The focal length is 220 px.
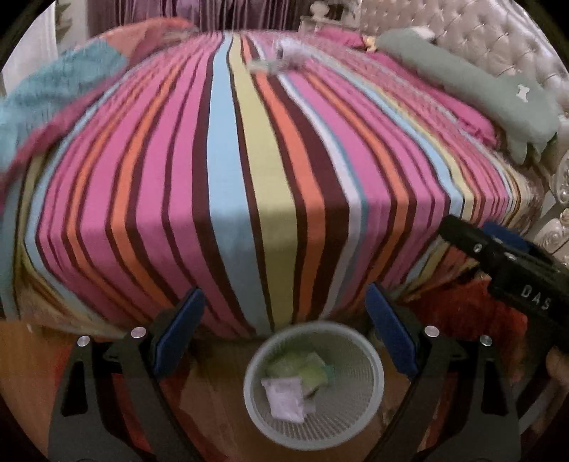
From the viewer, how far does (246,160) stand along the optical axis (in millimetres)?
190

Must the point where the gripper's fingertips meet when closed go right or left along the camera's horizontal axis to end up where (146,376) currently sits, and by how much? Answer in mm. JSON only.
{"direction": "left", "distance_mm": 42}

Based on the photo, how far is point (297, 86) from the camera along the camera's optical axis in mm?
303

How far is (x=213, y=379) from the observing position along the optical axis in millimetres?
466

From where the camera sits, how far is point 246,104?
244 millimetres

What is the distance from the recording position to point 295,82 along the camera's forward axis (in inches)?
12.36

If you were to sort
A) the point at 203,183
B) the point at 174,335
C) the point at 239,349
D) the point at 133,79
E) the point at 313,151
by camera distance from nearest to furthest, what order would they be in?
the point at 174,335, the point at 203,183, the point at 313,151, the point at 133,79, the point at 239,349

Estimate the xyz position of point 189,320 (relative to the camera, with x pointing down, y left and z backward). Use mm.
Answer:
(41, 44, -88)

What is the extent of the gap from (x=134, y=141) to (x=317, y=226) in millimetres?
226

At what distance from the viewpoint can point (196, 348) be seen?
0.508 metres

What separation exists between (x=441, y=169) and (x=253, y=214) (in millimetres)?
255

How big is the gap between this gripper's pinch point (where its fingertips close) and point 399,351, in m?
0.078

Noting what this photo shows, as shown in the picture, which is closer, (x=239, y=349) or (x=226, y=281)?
(x=226, y=281)

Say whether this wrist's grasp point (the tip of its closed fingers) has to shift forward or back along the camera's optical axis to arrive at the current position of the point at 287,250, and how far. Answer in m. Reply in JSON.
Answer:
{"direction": "forward", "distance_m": 0.065}

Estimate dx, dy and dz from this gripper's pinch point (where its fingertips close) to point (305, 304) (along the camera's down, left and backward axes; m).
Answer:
(0.066, -0.030, -0.161)

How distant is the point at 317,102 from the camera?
26.9cm

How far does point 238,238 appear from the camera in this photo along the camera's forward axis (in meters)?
0.177

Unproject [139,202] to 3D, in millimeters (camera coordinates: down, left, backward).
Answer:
(-25, 127, -159)

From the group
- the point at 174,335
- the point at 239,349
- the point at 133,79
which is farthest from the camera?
the point at 239,349

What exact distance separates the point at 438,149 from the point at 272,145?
256 mm

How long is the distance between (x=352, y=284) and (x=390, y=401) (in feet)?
1.723

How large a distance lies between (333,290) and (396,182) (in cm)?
15.7

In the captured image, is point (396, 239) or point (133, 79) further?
point (133, 79)

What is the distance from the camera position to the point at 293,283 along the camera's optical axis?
241 millimetres

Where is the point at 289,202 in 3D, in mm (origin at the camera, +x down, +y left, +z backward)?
(-24, -4, -178)

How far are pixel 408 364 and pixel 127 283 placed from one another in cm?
24.5

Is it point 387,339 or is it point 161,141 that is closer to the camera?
point 387,339
